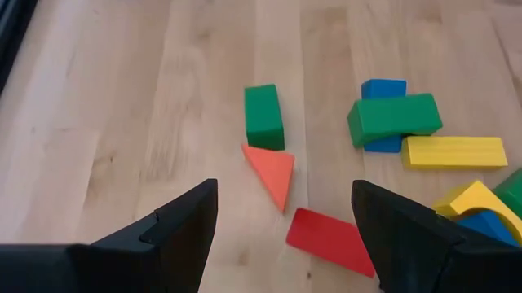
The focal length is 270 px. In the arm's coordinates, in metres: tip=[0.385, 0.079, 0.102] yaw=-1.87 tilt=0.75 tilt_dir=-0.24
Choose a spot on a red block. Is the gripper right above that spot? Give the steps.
Red block: pixel (321, 235)
Where the gripper would land: (284, 225)
Gap right in the image ≈ 0.027 m
Gap up in the image ≈ -0.009 m
Image right, in the arm's axes = (cos(yaw), sin(yaw)) = (cos(-1.87), sin(-1.87)) = (-0.295, -0.956)
Image up, in the arm's axes = (-sin(yaw), cos(yaw)) = (0.956, -0.295)
Move = gap right * image right + gap up * image up = 0.027 * (-0.295, -0.956) + (-0.009) * (0.956, -0.295) = (-0.017, -0.023) m
Goal = tip + move = (0.385, 0.079) + (-0.017, -0.023) = (0.368, 0.056) m
Distance to move = sqrt((-0.017)^2 + (-0.023)^2) = 0.029 m
Lined up (within 0.02 m)? 0.029 >= 0.02, so no
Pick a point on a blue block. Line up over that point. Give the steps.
Blue block: pixel (378, 89)
Where the gripper would land: (284, 225)
Gap right in the image ≈ 0.080 m
Gap up in the image ≈ 0.104 m
Image right, in the arm's axes = (cos(yaw), sin(yaw)) = (cos(-1.87), sin(-1.87)) = (-0.295, -0.956)
Image up, in the arm's axes = (-sin(yaw), cos(yaw)) = (0.956, -0.295)
Move = gap right * image right + gap up * image up = 0.080 * (-0.295, -0.956) + 0.104 * (0.956, -0.295) = (0.076, -0.107) m
Goal = tip + move = (0.385, 0.079) + (0.076, -0.107) = (0.461, -0.028) m
Distance to move = sqrt(0.076^2 + (-0.107)^2) = 0.131 m
Lined up to begin with (within 0.02 m)? 0.131 >= 0.02, so no
